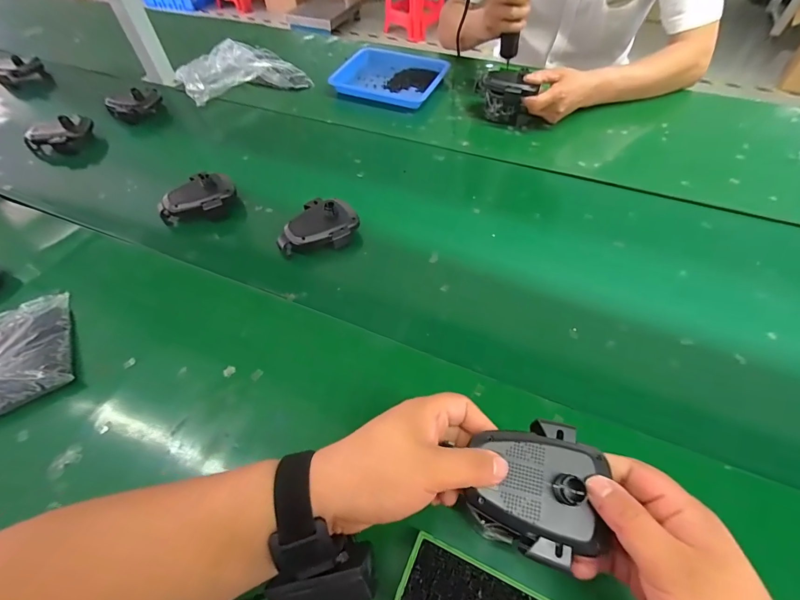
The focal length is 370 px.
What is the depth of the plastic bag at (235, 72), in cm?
83.4
